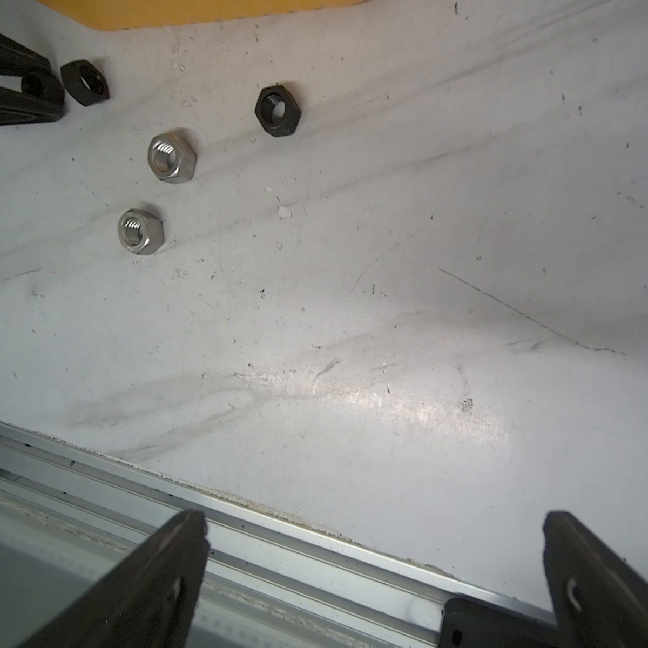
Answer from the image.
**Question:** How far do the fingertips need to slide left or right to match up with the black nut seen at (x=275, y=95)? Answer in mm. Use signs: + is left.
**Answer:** 56

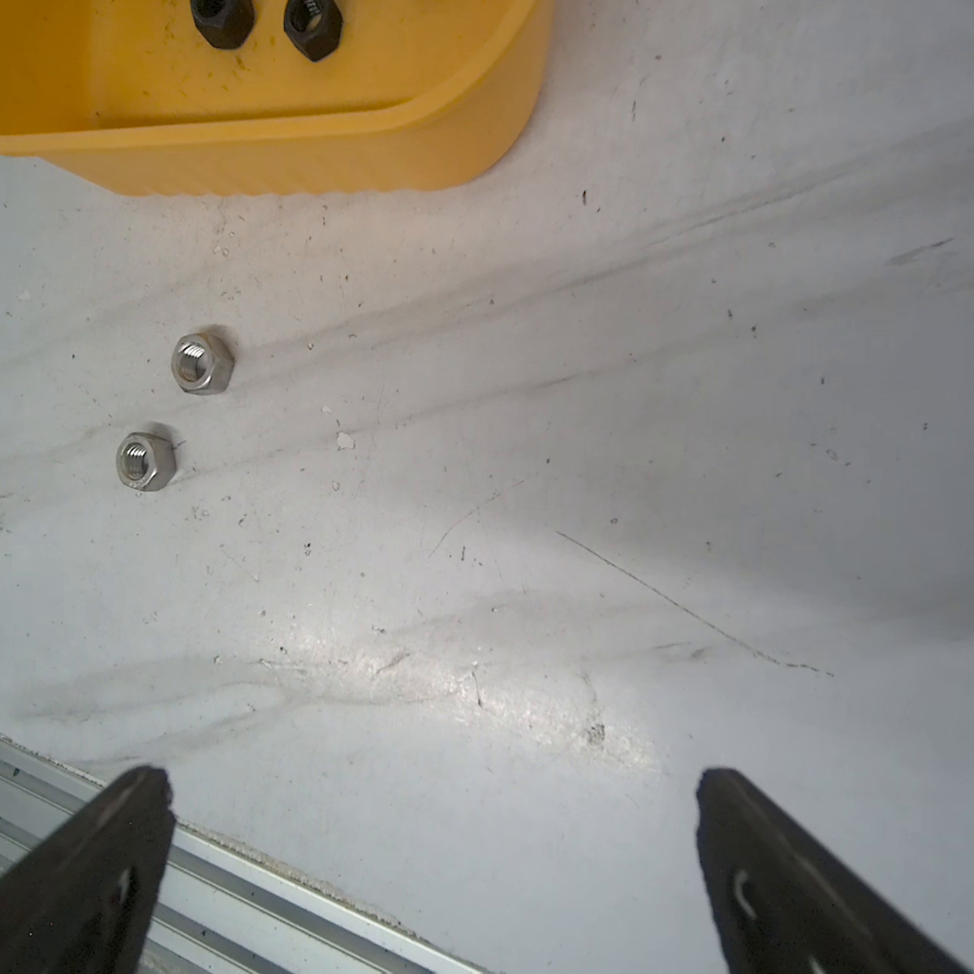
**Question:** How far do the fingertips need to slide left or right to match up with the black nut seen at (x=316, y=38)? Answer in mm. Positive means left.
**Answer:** 50

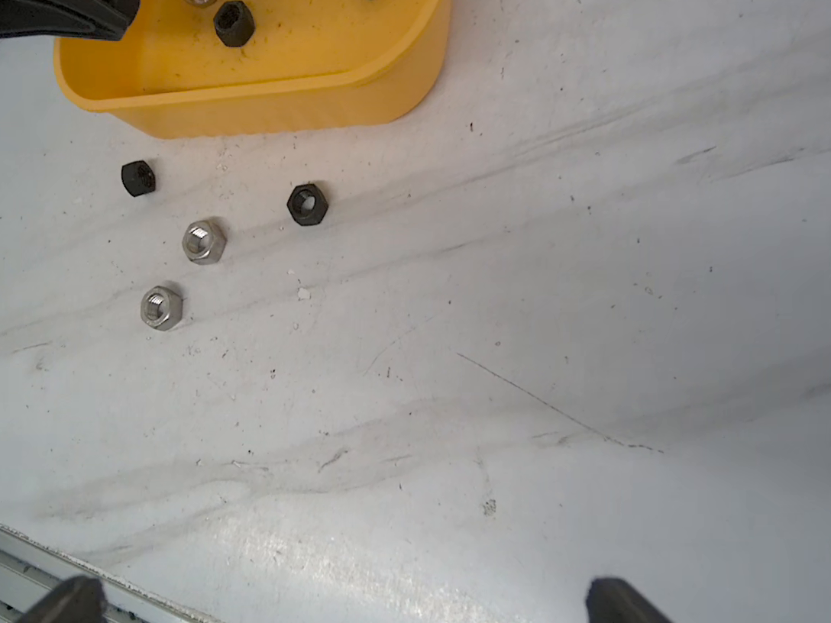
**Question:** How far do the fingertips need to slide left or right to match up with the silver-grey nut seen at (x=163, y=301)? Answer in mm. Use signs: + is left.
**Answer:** 121

